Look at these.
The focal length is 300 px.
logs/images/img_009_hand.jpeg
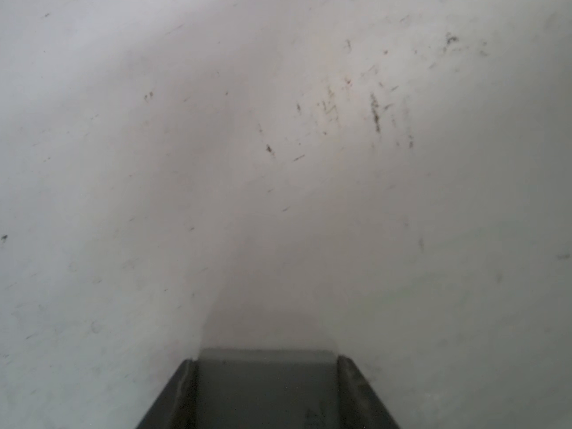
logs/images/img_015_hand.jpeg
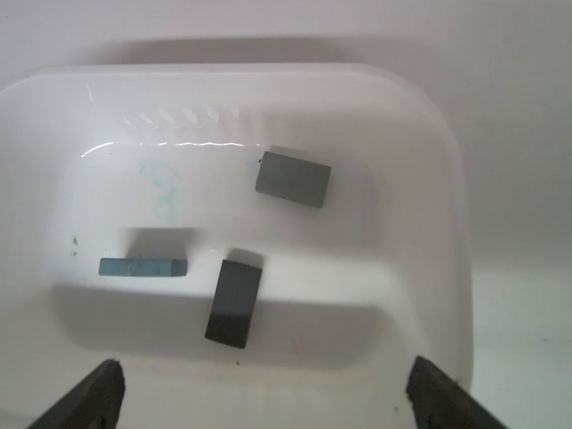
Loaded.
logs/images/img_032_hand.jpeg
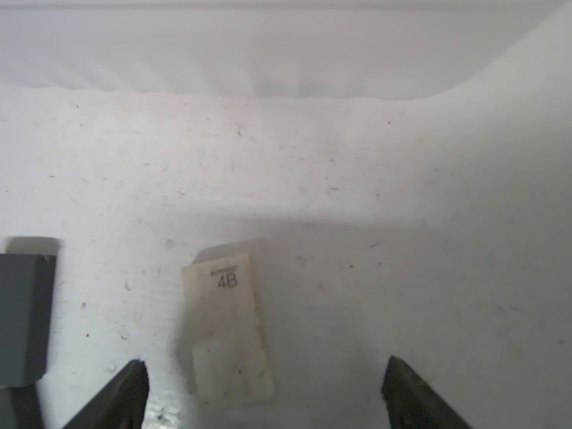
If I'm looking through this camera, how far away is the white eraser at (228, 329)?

4.0 inches.

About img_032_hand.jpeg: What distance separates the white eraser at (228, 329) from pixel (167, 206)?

2.0 inches.

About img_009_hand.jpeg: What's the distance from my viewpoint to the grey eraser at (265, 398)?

3.5 inches.

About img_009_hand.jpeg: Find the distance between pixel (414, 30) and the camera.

4.4 inches.

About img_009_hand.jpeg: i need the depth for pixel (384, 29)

4.4 inches.

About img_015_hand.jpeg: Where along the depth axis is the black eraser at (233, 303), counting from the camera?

6.9 inches.

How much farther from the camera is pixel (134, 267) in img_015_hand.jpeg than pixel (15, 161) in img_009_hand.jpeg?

2.5 inches.

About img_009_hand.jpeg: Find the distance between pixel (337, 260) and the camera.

3.9 inches.

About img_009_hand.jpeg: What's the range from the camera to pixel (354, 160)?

4.1 inches.

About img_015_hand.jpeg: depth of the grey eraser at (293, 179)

7.5 inches.

